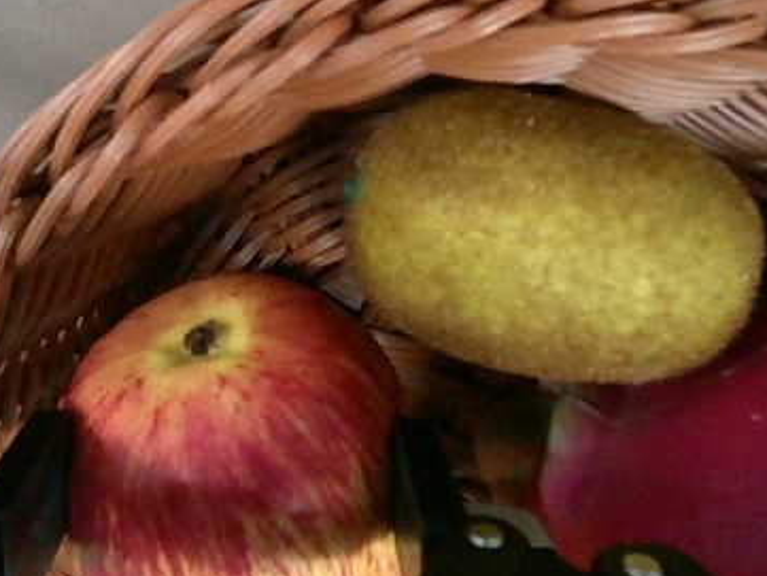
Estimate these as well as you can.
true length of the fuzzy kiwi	6.3 cm
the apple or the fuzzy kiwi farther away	the apple
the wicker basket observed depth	11.9 cm
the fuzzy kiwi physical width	4.3 cm
